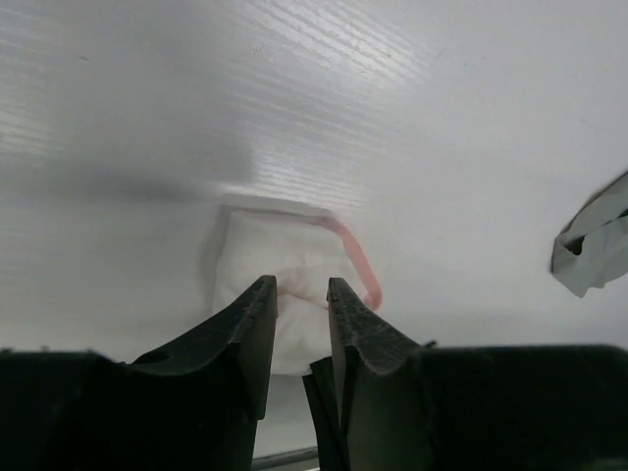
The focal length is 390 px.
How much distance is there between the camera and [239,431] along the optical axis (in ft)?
0.249

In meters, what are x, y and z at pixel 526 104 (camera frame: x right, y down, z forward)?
(0.120, -0.078, 0.218)

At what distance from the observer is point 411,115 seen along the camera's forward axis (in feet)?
0.624

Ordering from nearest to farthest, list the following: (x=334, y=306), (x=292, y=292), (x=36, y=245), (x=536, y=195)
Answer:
(x=334, y=306) < (x=36, y=245) < (x=292, y=292) < (x=536, y=195)

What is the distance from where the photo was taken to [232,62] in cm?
14.4

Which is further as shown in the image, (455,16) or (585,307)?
(585,307)

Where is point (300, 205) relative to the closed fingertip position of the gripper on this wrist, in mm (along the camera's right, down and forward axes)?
(-2, -34, 43)

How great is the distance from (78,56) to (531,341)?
449 millimetres

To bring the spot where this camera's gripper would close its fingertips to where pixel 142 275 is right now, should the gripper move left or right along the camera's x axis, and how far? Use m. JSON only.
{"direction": "left", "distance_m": 0.075}

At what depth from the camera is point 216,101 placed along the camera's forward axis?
0.150 metres

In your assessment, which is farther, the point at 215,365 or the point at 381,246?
the point at 381,246

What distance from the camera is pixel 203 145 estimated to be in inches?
6.18

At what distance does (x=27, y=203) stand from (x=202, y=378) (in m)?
0.132

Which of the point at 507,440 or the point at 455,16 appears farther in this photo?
the point at 455,16

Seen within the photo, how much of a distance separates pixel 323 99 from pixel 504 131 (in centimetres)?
12.1

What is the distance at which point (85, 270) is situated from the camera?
6.50 inches

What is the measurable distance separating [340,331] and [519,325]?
345 mm

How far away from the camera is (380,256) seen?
0.775 feet

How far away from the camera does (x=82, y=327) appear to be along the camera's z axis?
0.180 m

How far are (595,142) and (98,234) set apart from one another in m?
0.310

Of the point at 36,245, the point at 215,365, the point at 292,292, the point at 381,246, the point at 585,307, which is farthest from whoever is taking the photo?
the point at 585,307

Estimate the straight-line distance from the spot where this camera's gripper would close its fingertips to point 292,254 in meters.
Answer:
0.050

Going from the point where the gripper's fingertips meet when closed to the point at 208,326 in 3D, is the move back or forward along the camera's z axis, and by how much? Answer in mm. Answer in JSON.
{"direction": "back", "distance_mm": 56}

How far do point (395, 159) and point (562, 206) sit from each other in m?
0.172

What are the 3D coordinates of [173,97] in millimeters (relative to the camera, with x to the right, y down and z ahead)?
(-54, -54, 143)

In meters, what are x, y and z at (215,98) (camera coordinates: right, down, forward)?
(-0.039, -0.055, 0.149)

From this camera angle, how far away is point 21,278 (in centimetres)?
15.6
